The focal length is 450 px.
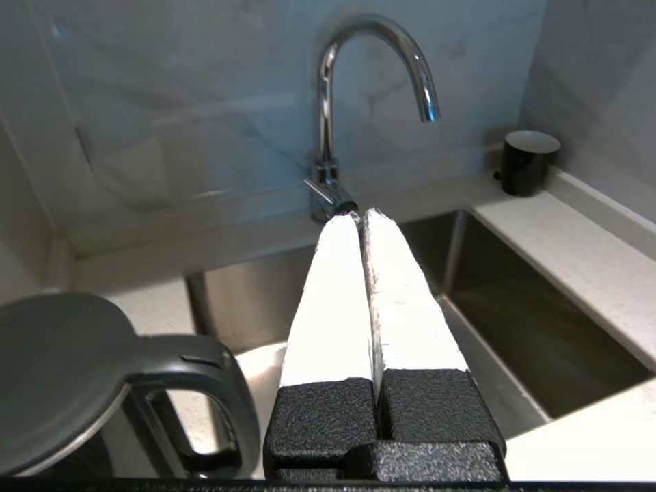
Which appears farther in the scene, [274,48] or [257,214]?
[257,214]

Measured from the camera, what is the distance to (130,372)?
0.776ft

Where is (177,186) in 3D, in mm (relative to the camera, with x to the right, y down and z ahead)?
(-232, -91, 683)

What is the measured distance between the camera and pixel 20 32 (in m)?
0.500

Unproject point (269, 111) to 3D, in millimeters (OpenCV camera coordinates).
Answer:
(-88, -203, 672)

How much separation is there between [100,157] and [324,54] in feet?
1.117

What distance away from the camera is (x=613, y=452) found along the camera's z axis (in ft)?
1.434

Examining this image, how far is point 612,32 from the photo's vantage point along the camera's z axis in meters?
0.661

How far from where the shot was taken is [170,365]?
243 millimetres

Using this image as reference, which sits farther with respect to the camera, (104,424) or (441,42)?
(441,42)

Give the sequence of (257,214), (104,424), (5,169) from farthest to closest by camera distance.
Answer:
(257,214), (5,169), (104,424)

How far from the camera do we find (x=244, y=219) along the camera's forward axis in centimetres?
75.0

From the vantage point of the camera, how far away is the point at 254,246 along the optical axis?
70.9 cm

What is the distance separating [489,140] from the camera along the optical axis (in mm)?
873

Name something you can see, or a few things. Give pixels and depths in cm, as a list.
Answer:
- counter (625, 301): 60.6 cm
- electric kettle (18, 390): 22.7 cm

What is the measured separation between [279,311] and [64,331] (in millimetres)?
525

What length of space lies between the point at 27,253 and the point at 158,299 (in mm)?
166

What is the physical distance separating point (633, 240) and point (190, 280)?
683 mm
